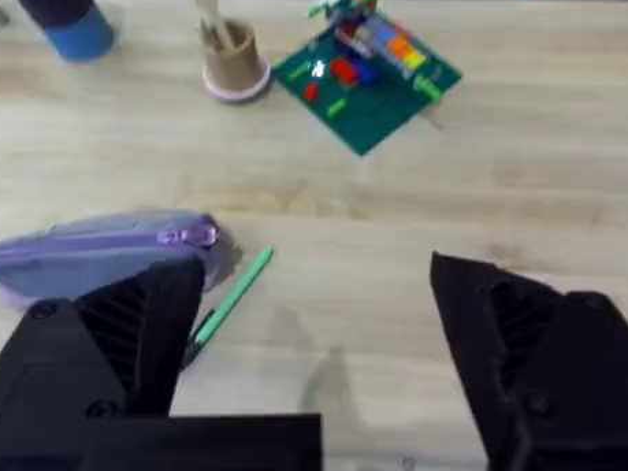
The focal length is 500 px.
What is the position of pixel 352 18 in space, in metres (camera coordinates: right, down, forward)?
(0.039, -0.224, 0.512)

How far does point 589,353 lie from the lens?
12.0cm

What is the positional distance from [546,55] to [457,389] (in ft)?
1.30

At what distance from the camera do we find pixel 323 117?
0.56 metres

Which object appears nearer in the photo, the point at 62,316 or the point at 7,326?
the point at 62,316

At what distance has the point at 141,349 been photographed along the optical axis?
13.1cm

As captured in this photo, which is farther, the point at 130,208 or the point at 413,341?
the point at 130,208

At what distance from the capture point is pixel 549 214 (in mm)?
499

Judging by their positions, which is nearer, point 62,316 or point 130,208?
point 62,316

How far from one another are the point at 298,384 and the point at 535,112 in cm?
38.2

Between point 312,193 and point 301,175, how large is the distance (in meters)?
0.03

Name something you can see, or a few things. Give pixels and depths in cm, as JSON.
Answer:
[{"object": "lighter zipper", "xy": [119, 240], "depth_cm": 42.3}]

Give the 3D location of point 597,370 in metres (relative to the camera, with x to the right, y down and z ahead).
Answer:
(0.065, 0.031, 0.115)

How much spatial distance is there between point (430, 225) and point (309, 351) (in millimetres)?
173

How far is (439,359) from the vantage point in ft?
1.49

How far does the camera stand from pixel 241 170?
1.786ft

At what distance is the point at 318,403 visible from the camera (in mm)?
448

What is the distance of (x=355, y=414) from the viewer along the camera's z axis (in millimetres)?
442
